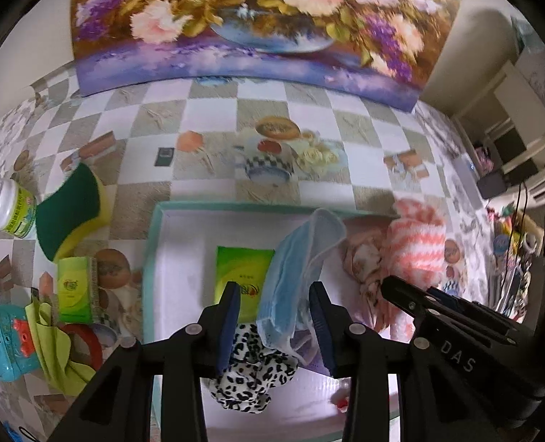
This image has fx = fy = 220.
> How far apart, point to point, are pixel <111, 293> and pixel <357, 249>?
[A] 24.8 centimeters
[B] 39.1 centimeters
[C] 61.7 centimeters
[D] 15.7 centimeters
[A]
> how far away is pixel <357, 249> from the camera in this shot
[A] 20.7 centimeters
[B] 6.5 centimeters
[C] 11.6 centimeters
[A]
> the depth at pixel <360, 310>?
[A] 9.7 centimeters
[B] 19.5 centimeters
[B]
